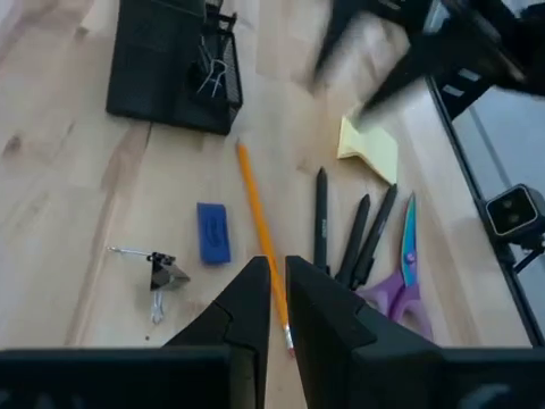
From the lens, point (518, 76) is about 207 mm away.
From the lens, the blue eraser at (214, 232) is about 261 mm away.
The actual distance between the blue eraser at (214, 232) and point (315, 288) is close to 185 mm.
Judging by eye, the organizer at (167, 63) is 330 mm from the camera.
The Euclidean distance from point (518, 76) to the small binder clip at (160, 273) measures 224 mm.
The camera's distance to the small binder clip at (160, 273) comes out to 208 mm.
